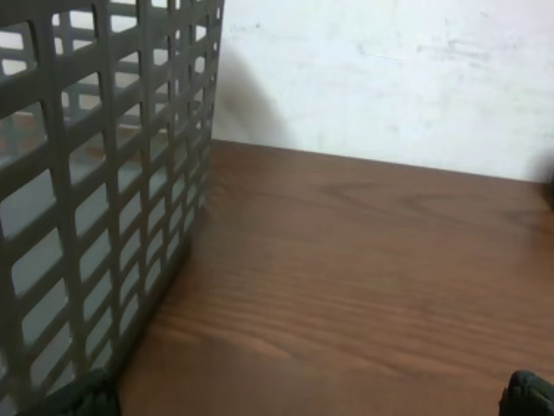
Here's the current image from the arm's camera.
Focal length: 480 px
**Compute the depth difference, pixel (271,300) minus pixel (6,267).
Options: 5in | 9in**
9in

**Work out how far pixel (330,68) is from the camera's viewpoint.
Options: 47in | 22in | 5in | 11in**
22in

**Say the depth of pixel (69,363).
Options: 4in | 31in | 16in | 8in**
8in

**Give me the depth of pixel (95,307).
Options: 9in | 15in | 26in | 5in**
9in

